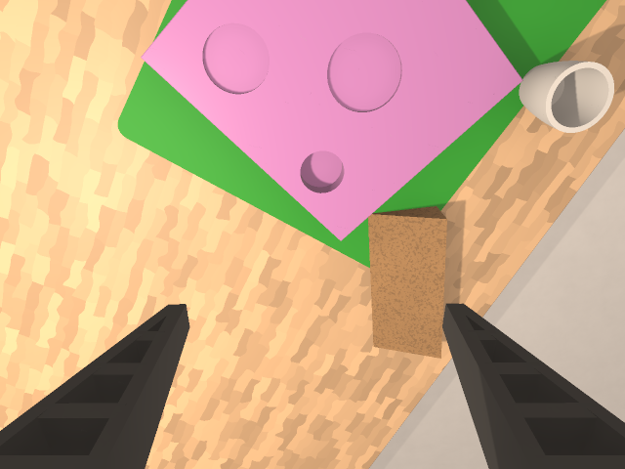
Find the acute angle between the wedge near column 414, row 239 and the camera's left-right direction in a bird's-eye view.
About 85°.
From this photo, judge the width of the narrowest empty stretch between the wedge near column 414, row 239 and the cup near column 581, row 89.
About 10.0 centimetres.
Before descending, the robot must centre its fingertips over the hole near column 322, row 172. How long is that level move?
About 4.9 centimetres.
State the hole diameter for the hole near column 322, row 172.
About 3.4 centimetres.
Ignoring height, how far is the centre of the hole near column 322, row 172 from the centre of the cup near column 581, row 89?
About 18.5 centimetres.
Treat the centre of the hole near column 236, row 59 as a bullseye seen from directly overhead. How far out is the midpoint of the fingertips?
About 5.4 centimetres.
